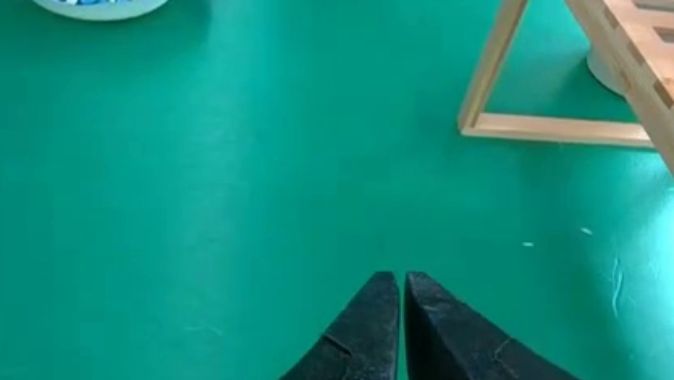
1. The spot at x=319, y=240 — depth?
34.0 centimeters
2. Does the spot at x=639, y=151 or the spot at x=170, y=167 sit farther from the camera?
the spot at x=639, y=151
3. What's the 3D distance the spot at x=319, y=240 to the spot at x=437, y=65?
23.6 centimeters
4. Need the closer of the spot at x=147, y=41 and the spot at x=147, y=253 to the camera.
the spot at x=147, y=253
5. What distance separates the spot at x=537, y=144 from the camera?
43.3 centimeters
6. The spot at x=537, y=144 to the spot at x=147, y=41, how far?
34.1 centimeters
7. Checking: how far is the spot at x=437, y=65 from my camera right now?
49.1 centimeters
